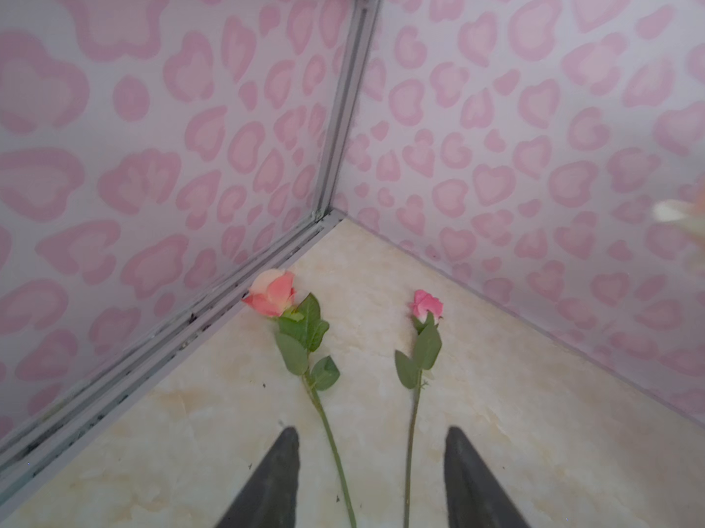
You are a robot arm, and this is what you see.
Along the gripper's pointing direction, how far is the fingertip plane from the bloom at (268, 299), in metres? Roughly 0.305 m
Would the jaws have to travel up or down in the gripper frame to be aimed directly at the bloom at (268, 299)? Down
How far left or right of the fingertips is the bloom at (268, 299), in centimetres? Left 13.6 cm
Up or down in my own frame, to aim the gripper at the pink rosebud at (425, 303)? Down
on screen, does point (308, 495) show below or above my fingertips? Below
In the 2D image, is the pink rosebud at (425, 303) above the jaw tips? Yes
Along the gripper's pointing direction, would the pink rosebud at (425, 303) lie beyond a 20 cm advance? Yes
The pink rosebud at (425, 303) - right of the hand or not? Yes
